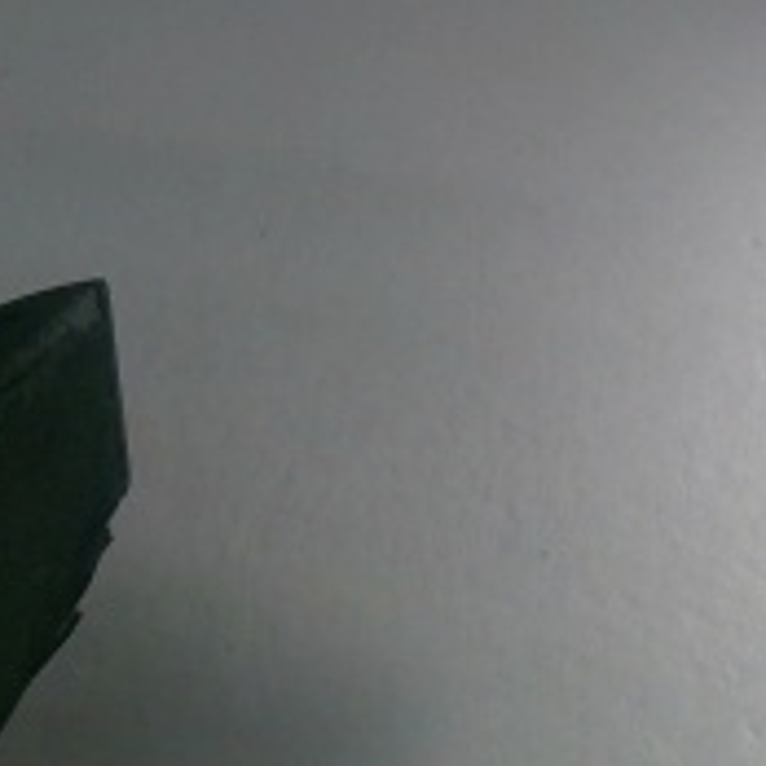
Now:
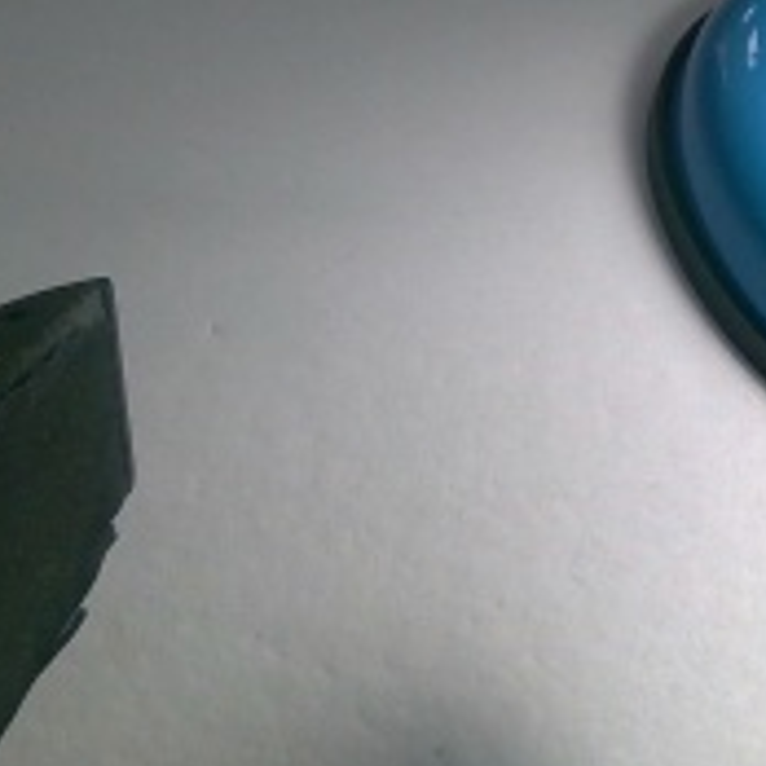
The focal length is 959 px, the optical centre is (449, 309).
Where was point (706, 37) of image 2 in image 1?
out of view
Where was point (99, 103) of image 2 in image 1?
[637, 40]
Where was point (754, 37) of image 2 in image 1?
out of view
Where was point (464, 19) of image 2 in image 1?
out of view
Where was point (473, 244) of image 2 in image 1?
out of view
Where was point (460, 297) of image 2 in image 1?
out of view
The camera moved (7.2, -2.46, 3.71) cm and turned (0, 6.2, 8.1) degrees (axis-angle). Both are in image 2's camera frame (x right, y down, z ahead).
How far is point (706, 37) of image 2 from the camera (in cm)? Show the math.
Match in image 1: out of view, so can't triangulate
Depth by eye ≈ 19.0 cm
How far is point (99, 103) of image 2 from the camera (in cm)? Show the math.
Match in image 1: (637, 40)
Lens distortion: small
With the camera's turn undone = (637, 40) rotated by (0, -6.2, -8.1) degrees = (492, 27)
Shift in x = 492 - 99 = 393 px
Pixels from centre = 492 - 449 = 43 px
Depth = (focal length · move right - pixels from centre · move ahead) / shift = (959 · 7.2 - 43 · 3.71) / 393 = (6904.8 - 159.53) / 393 = 6745.27 / 393 = 17.2 cm
